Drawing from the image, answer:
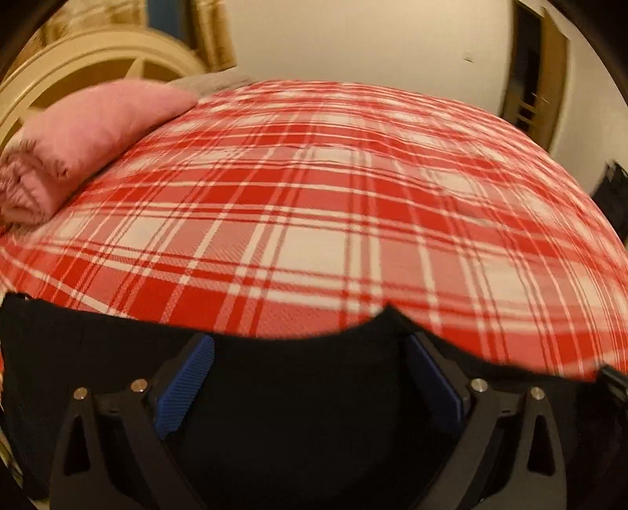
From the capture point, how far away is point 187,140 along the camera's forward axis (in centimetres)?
36.2

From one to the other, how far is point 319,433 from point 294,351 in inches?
1.60

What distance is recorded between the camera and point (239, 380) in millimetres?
99

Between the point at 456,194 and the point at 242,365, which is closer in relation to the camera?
the point at 242,365

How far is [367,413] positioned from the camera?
88mm

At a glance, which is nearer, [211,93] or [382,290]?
[382,290]

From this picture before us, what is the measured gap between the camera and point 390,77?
137.9 cm

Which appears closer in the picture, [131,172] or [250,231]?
[250,231]

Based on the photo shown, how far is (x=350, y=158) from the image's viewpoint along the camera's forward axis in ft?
0.907

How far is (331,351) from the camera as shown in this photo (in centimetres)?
10.8

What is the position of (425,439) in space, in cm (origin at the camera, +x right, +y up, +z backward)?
(5.3, -7.6, -7.6)

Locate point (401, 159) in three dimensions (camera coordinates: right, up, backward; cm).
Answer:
(13.2, 15.0, -29.2)

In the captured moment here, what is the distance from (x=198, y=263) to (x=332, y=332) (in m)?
0.107

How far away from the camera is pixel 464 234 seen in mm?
192

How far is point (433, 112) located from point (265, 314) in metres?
0.780

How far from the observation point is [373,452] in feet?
0.254

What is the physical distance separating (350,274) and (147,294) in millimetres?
145

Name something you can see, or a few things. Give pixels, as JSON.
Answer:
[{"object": "pink pillow", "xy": [90, 133]}]
